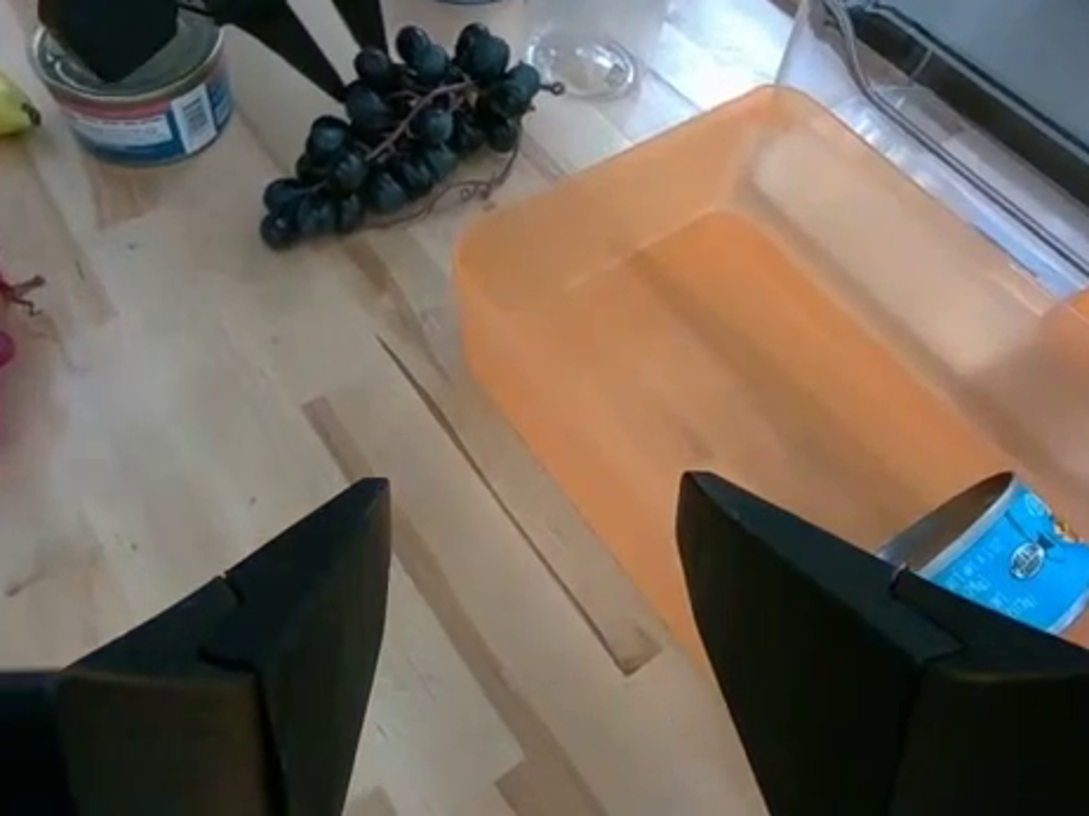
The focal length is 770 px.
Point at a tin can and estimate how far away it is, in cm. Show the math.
Pixel: (149, 118)
Endpoints: (57, 101), (225, 84)
Size in pixels = √((225 - 57)² + (101 - 84)²) = 169 px
Actual size ≈ 7.4 cm
Distance = focal length × actual size / size in pixels = 770 × 7.4 / 169 = 33.7 cm
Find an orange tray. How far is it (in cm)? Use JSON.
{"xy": [746, 318], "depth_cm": 35.1}
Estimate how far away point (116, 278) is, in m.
0.336
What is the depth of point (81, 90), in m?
0.337
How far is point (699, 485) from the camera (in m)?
0.106
